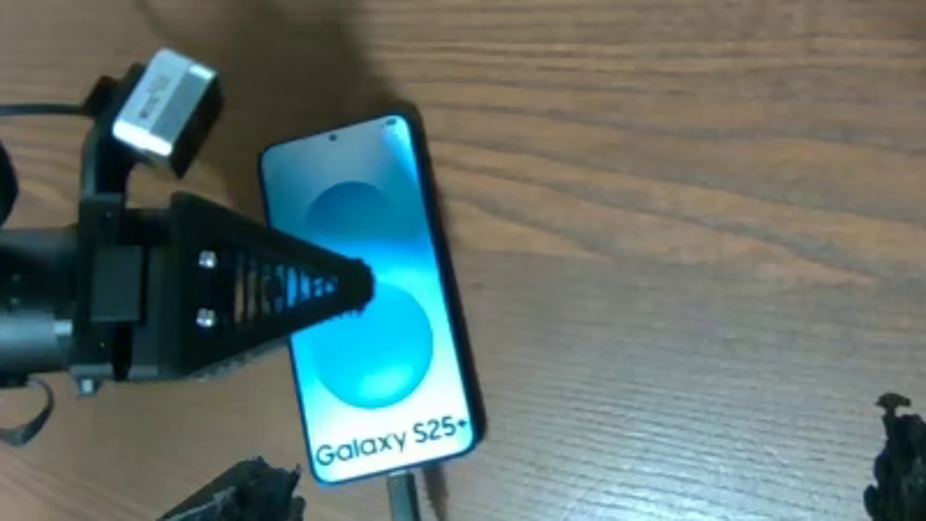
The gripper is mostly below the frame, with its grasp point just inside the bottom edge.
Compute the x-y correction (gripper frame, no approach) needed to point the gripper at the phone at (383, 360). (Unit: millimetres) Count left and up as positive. [+77, -119]
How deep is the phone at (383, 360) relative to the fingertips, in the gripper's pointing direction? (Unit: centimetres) 20.8
